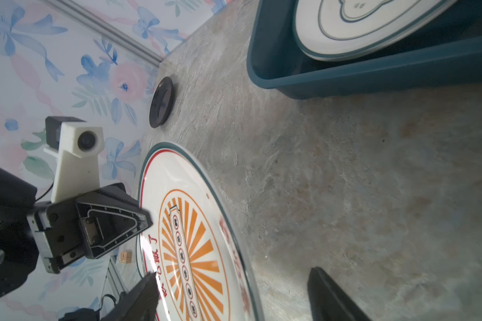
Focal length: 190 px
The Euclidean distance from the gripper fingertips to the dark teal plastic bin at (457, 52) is 16.4 centimeters.
